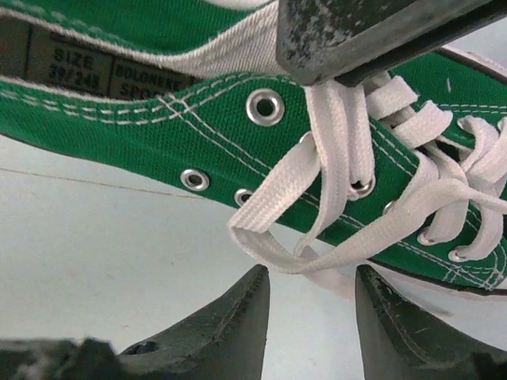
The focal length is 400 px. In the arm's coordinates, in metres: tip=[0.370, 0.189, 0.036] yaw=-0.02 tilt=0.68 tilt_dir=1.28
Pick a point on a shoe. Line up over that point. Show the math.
Shoe: pixel (430, 168)
Going straight down, the gripper lands at: (297, 252)
Offset right in the image ≈ 0.030 m
Offset up in the image ≈ 0.041 m
Image right, in the arm's axes = (cos(yaw), sin(yaw)) = (cos(-0.02), sin(-0.02)) = (1.000, -0.020)
Image up, in the arm's axes = (-sin(yaw), cos(yaw)) = (0.020, 1.000)
Move = offset right × image right + offset up × image up = 0.030 × (1.000, -0.020) + 0.041 × (0.020, 1.000) = (0.031, 0.040) m
New position = tip + move = (0.370, 0.189) + (0.031, 0.040) = (0.401, 0.229) m
Length of the move = √(0.031² + 0.040²) = 0.051 m
Lined up already (within 0.02 m)? 0.051 ≥ 0.02, so no
